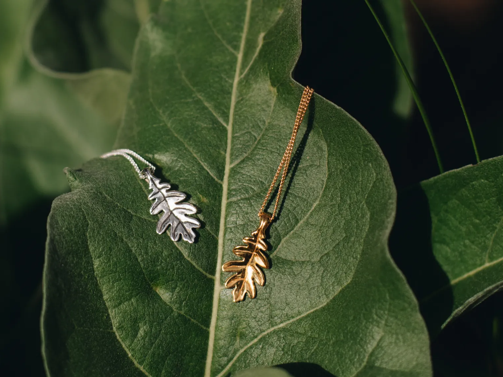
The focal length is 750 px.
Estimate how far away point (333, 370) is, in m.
0.183
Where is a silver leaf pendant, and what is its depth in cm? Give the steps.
Location: (171, 209)
Edges: (144, 169), (193, 242)
Size in the image = sqrt((193 - 144)**2 + (242 - 169)**2) = 88 px
Actual size ~ 2.3 cm
Distance from the camera = focal length * actual size / size in the image = 750 * 2.3 / 88 = 19.6 cm
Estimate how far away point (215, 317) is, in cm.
19.8
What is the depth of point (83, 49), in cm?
25.9
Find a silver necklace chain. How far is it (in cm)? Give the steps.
Location: (130, 159)
Edges: (105, 153), (154, 170)
Size in the image = sqrt((154 - 105)**2 + (170 - 153)**2) = 52 px
Actual size ~ 1.4 cm
Distance from the camera = focal length * actual size / size in the image = 750 * 1.4 / 52 = 20.2 cm
